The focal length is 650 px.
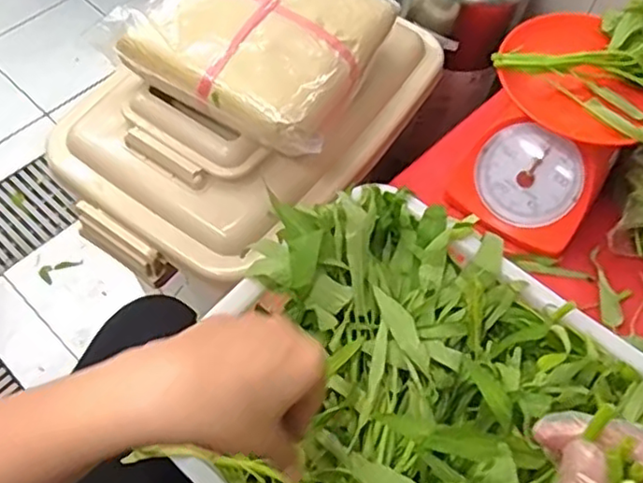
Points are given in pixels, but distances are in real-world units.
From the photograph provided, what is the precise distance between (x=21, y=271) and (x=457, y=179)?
95.4cm

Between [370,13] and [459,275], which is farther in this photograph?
[370,13]

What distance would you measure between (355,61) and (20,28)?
1417 millimetres

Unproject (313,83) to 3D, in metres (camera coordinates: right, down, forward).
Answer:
(-0.008, -0.156, 0.640)

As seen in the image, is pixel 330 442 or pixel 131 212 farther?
pixel 131 212

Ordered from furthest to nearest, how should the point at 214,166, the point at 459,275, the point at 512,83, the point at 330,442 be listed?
the point at 214,166 > the point at 512,83 > the point at 459,275 > the point at 330,442

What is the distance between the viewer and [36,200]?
4.589 ft

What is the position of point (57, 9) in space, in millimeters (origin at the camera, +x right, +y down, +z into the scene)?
(-737, -647, 1776)

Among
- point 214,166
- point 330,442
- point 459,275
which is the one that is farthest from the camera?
point 214,166

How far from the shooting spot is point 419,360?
50.2cm

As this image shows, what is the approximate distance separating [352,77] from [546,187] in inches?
9.26

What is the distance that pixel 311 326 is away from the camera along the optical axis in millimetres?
559

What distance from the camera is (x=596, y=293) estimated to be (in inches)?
26.68

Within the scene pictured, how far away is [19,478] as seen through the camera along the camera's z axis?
33.8 centimetres

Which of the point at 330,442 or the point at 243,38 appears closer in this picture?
the point at 330,442

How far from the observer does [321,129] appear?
675 mm

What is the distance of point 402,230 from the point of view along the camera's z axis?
0.591 meters

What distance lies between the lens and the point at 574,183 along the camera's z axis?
0.674 meters

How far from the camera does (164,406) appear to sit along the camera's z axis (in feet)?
1.086

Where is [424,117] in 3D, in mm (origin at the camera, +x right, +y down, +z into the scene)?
(153, -185, 971)

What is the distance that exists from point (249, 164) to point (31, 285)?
2.584ft

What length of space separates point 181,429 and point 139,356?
0.145 feet

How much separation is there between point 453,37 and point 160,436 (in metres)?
0.725
